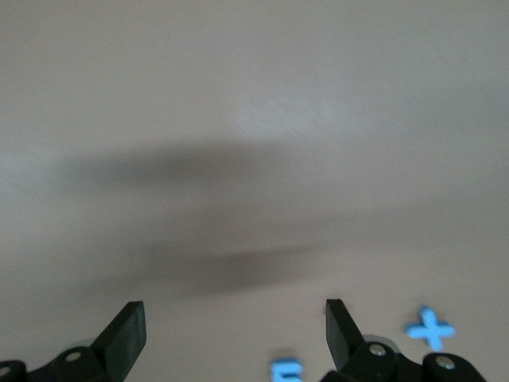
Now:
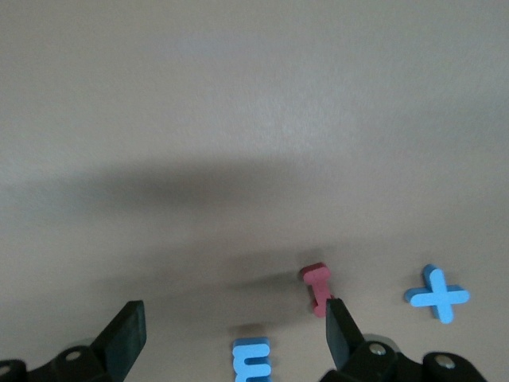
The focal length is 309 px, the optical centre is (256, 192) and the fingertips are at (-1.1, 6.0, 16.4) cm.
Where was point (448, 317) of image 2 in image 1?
[438, 347]
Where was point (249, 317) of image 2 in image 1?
[278, 336]
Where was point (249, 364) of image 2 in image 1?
[284, 378]
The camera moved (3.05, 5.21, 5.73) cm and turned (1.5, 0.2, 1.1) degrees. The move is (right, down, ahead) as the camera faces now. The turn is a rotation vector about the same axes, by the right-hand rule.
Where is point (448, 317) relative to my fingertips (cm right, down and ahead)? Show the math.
In image 1: (438, 347)
Lens distortion: small
Corrected for the turn = (438, 347) rotated by (-1.5, -0.2, -1.1) degrees = (442, 353)
Parallax in y = 353 - 317 = 36 px
Pixels from centre = 353 - 192 = 161 px
Depth = (focal length × move down - pixels from centre × move ahead) / parallax = (309 × 5.21 - 161 × 5.73) / 36 = (1609.89 - 922.53) / 36 = 687.36 / 36 = 19.1 cm
Right of the camera ≈ 12.0 cm
Down from the camera ≈ 7.9 cm
Offset = (right, down, depth) - fingertips = (12.0, 7.9, 19.1) - (-1.1, 6.0, 16.4) = (13.1, 1.9, 2.7) cm
Would the fingertips close on that exact spot? no
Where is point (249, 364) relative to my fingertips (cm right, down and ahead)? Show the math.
In image 1: (284, 378)
Lens distortion: small
Corrected for the turn = (284, 378) rotated by (-1.5, -0.2, -1.1) degrees = (287, 389)
Parallax in x = 287 - 249 = 38 px
Pixels from centre = 287 - 256 = 31 px
Depth = (focal length × move right - pixels from centre × move ahead) / parallax = (309 × 3.05 - 31 × 5.73) / 38 = (942.45 - 177.63) / 38 = 764.82 / 38 = 20.1 cm
Right of the camera = (x - centre x) × depth / focal length = (249 - 256) × 20.1 / 309 = -0.5 cm
Down from the camera = (y - centre y) × depth / focal length = (364 - 192) × 20.1 / 309 = 11.2 cm
Offset = (right, down, depth) - fingertips = (-0.5, 11.2, 20.1) - (-1.1, 6.0, 16.4) = (0.6, 5.2, 3.7) cm
Would the fingertips close on that exact spot? no
